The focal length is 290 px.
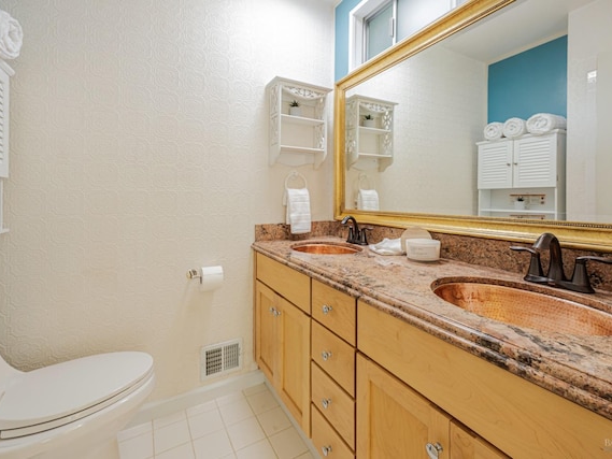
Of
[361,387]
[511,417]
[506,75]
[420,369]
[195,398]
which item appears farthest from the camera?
[195,398]

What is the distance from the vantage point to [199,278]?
1.59 m

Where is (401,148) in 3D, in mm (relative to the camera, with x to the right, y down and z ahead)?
(487, -413, 1519)

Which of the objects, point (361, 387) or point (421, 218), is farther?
point (421, 218)

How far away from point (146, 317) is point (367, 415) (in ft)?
3.86

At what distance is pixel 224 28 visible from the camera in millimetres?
1600

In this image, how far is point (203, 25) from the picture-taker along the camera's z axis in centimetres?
155

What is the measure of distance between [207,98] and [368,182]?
1.01 metres

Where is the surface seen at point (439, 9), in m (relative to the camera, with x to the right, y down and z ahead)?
(0.58, -0.96, 1.30)

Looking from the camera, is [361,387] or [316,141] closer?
[361,387]

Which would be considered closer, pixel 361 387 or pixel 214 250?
pixel 361 387

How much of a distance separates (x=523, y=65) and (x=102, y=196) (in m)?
1.77

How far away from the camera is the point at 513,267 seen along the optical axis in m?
1.05

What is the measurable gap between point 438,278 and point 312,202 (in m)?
1.13

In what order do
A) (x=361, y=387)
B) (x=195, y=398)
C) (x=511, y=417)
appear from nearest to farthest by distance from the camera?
(x=511, y=417) → (x=361, y=387) → (x=195, y=398)

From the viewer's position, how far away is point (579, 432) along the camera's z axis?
17.3 inches

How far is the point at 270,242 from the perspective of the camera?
175 cm

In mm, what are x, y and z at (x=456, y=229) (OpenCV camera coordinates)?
(618, 0, 1227)

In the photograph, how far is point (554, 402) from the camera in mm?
466

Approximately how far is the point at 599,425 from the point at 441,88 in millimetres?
1250

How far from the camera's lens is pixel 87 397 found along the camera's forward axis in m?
0.98

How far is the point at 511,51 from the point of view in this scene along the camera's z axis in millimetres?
1030

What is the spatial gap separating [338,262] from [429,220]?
0.50 m
